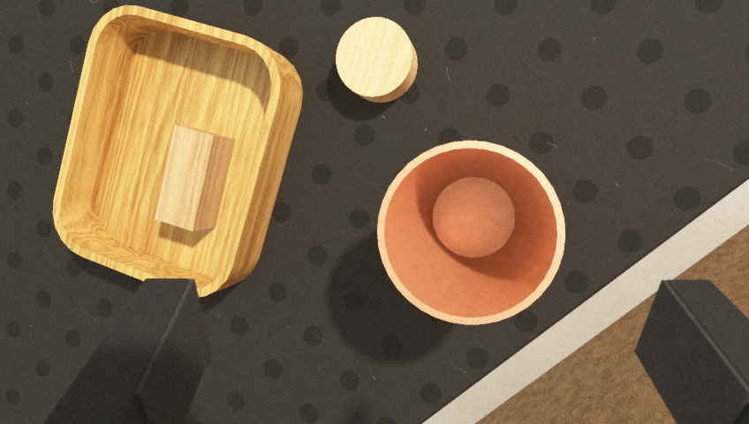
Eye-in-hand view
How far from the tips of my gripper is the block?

244 mm

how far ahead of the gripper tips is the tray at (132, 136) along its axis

249 mm

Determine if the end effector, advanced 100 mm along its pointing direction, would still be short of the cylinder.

yes

